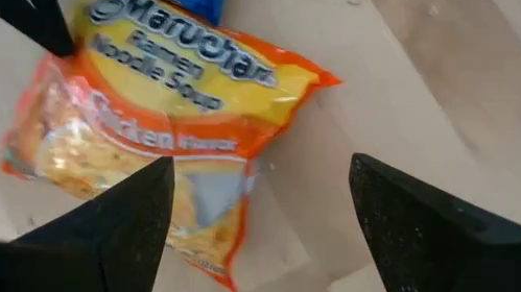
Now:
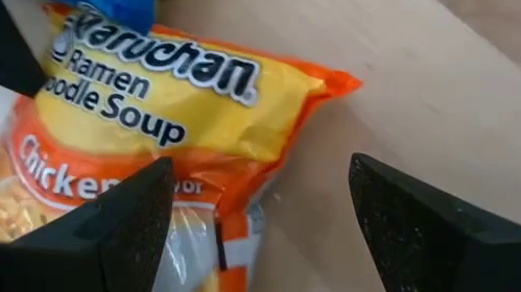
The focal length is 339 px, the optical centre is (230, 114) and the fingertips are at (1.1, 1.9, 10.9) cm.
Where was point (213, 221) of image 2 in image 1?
[243, 170]
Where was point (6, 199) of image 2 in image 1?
[78, 141]
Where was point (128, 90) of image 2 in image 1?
[188, 71]
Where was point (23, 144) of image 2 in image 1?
[90, 97]
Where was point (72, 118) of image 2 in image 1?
[139, 84]
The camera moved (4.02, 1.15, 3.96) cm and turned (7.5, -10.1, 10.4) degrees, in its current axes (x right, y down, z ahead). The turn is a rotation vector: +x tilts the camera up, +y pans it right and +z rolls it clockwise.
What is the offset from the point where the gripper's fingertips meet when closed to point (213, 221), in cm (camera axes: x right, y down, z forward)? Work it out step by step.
Same point in image 1: (243, 170)
Lens distortion: small
Corrected for the turn = (243, 170) rotated by (-7.5, 10.1, -10.4) degrees = (320, 210)
Disparity in x = 320 - 213 = 107 px
Pixels from centre = 320 - 230 = 90 px
Depth = (focal length × move right - pixels from centre × move ahead) / disparity = (339 × 4.02 - 90 × 3.96) / 107 = (1362.78 - 356.4) / 107 = 1006.38 / 107 = 9.4 cm
Right of the camera = (x - centre x) × depth / focal length = (213 - 230) × 9.4 / 339 = -0.5 cm
Down from the camera = (y - centre y) × depth / focal length = (221 - 114) × 9.4 / 339 = 3.0 cm
From the fingertips = (right, down, depth) - fingertips = (-0.5, 3.0, 9.4) - (1.1, 1.9, 10.9) = (-1.6, 1.1, -1.5) cm
Between the fingers? yes
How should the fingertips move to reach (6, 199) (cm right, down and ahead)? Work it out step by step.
Same point in image 1: (78, 141)
Lens distortion: small
Corrected for the turn = (78, 141) rotated by (-7.5, 10.1, -10.4) degrees = (153, 204)
Disparity in x = 153 - 6 = 147 px
Pixels from centre = 153 - 230 = -77 px
Depth = (focal length × move right - pixels from centre × move ahead) / disparity = (339 × 4.02 - (-77) × 3.96) / 147 = (1362.78 - (-304.92)) / 147 = 1667.7 / 147 = 11.3 cm
Right of the camera = (x - centre x) × depth / focal length = (6 - 230) × 11.3 / 339 = -7.5 cm
Down from the camera = (y - centre y) × depth / focal length = (199 - 114) × 11.3 / 339 = 2.8 cm
From the fingertips = (right, down, depth) - fingertips = (-7.5, 2.8, 11.3) - (1.1, 1.9, 10.9) = (-8.6, 0.9, 0.4) cm
Between the fingers? no
